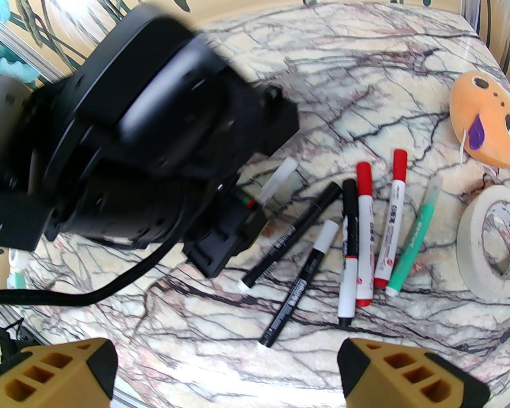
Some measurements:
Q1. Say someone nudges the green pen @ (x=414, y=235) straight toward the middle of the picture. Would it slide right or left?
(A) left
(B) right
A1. (A) left

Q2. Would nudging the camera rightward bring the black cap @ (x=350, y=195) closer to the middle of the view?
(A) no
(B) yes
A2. (B) yes

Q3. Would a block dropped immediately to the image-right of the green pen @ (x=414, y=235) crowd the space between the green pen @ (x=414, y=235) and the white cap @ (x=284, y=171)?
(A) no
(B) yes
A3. (A) no

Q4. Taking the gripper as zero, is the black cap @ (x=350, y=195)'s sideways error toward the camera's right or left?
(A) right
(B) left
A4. (A) right

